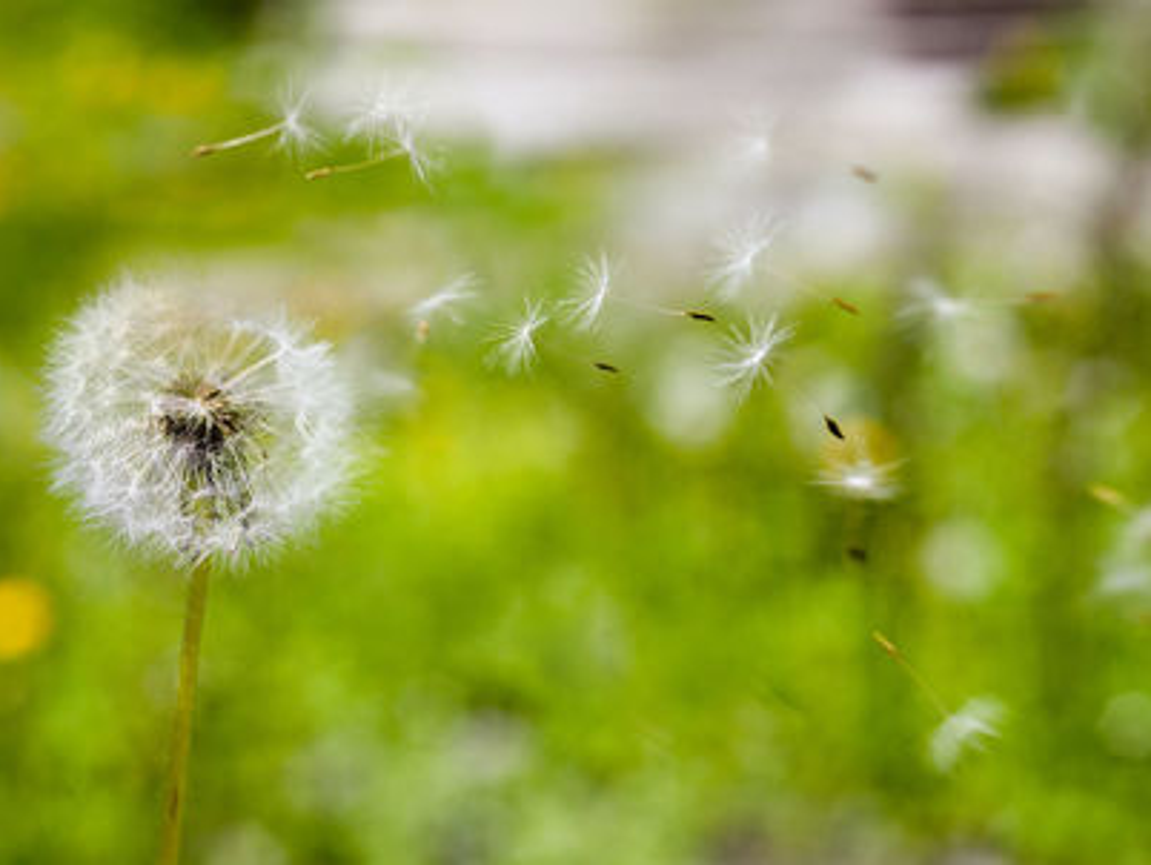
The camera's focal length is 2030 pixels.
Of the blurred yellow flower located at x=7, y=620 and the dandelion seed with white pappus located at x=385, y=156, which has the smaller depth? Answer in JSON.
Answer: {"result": "dandelion seed with white pappus"}
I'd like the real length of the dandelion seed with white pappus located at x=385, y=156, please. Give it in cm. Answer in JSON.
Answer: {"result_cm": 2.0}
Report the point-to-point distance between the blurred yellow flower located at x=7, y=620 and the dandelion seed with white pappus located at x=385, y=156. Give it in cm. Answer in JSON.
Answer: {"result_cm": 33.1}
